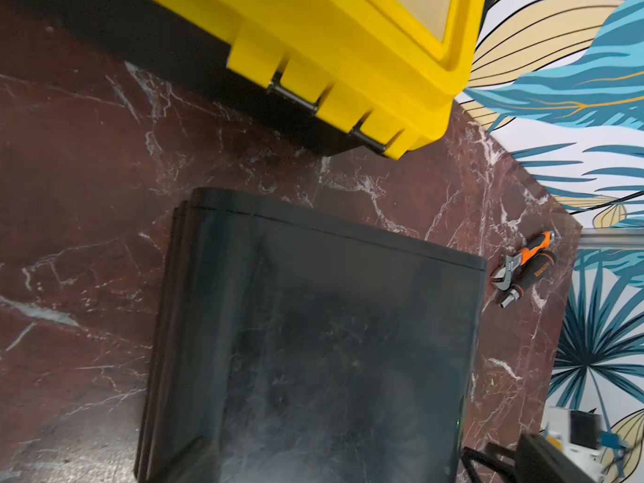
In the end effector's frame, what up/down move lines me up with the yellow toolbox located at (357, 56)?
0.109 m up

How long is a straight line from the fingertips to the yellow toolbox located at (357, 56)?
roughly 0.177 m

